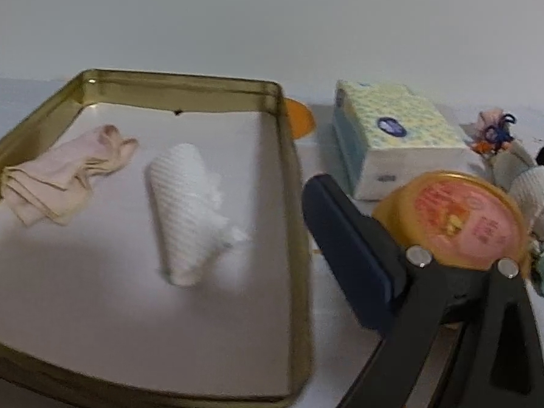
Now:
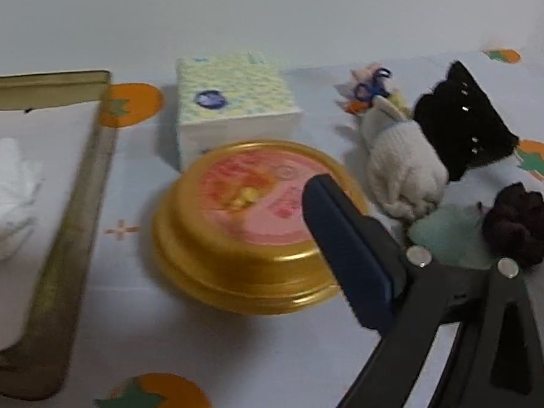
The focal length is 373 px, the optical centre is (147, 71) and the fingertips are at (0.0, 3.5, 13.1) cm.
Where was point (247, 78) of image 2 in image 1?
[413, 109]
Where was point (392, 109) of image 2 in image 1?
[526, 154]
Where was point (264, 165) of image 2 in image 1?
[457, 195]
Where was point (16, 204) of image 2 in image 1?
[225, 221]
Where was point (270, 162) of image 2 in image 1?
[461, 193]
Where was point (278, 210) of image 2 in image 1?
[479, 235]
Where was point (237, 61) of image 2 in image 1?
[398, 90]
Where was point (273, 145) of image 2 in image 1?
[459, 177]
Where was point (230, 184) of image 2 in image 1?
[439, 211]
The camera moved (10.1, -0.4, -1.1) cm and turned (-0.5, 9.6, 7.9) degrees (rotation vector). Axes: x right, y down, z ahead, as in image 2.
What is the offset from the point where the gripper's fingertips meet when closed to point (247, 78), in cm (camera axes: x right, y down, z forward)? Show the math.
Match in image 1: (413, 109)
Lens distortion: too large to triangulate
Depth by eye ≈ 30.2 cm
Right of the camera ≈ 8.3 cm
Down from the camera ≈ 0.6 cm
Offset = (right, down, depth) − fingertips = (8.3, 0.6, 30.2) − (0.0, 3.5, 13.1) = (8.3, -2.9, 17.1) cm
Between the fingers? no
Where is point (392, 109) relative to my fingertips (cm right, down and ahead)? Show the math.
Match in image 1: (526, 154)
Lens distortion: too large to triangulate
Depth by eye ≈ 24.3 cm
Right of the camera ≈ 19.1 cm
Down from the camera ≈ 3.0 cm
Offset = (right, down, depth) − fingertips = (19.1, 3.0, 24.3) − (0.0, 3.5, 13.1) = (19.1, -0.5, 11.2) cm
Between the fingers? no
